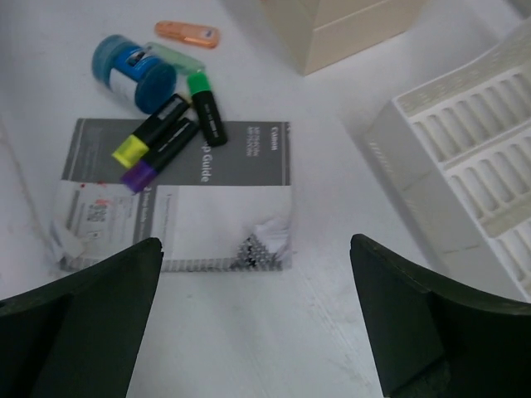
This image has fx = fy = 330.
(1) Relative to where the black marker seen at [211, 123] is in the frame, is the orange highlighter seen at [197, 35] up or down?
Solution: up
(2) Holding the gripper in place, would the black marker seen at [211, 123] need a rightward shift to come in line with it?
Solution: yes
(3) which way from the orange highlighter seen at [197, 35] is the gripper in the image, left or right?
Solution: right
